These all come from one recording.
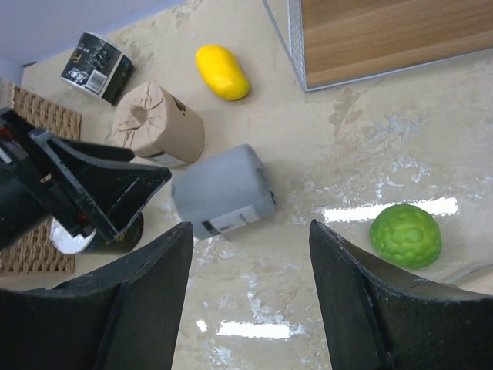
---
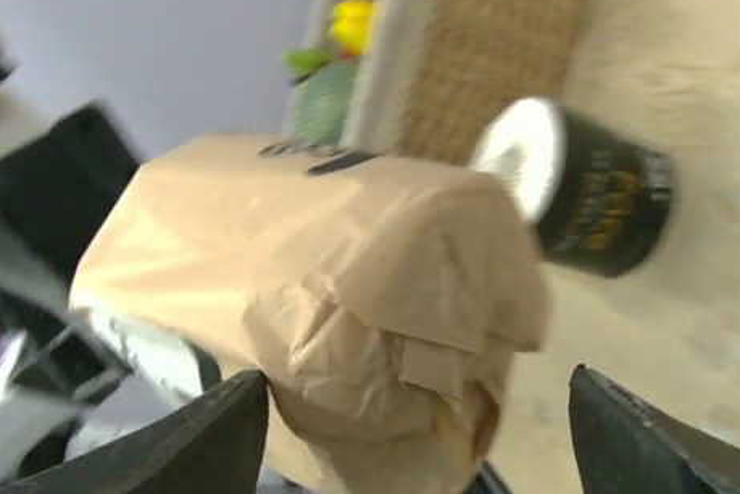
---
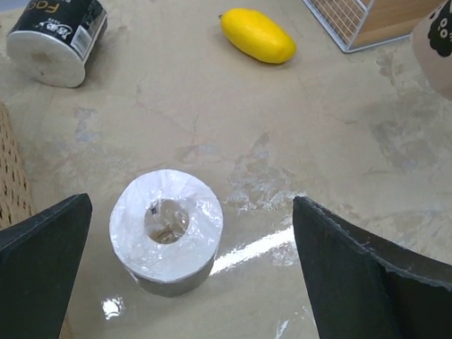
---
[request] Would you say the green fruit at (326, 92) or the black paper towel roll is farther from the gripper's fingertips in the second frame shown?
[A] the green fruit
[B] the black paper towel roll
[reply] [A]
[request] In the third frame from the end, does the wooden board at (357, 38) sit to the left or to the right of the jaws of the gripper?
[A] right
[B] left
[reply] [A]
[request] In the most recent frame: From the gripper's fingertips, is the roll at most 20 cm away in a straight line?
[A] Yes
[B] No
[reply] [A]
